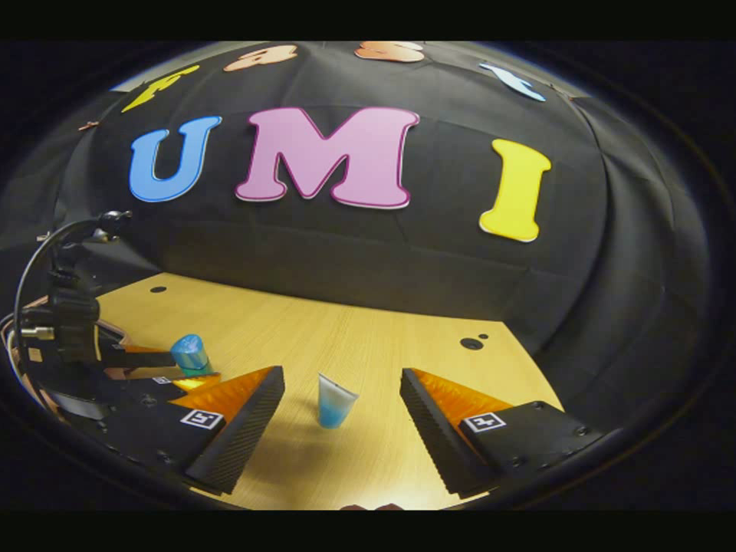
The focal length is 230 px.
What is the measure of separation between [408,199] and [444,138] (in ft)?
0.67

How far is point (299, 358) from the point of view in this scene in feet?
1.14

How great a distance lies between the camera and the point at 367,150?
1.403ft

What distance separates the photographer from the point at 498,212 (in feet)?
1.54

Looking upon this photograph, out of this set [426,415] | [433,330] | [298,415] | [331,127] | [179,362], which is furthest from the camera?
[433,330]

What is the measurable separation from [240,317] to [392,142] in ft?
1.80

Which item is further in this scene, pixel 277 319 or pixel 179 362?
pixel 277 319

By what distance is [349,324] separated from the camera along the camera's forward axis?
49.0cm

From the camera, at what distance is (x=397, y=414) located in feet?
0.83

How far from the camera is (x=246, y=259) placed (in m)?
0.56

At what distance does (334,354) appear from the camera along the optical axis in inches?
14.78

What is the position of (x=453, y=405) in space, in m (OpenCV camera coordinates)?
(0.045, 0.071, 0.091)

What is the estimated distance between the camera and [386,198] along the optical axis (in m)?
0.48

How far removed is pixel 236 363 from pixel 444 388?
1.066ft

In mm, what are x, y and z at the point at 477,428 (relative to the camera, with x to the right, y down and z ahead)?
(46, 65, 61)

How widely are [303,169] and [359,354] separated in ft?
1.47

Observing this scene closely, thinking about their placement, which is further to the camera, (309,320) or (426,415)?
(309,320)

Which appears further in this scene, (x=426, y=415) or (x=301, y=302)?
(x=301, y=302)

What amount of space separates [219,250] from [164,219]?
26.9cm

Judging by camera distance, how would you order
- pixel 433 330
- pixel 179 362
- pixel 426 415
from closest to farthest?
pixel 426 415 < pixel 179 362 < pixel 433 330

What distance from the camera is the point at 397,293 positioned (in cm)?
58.9

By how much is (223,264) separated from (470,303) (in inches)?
27.87

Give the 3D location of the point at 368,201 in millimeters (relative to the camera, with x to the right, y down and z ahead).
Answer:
(4, -185, 482)
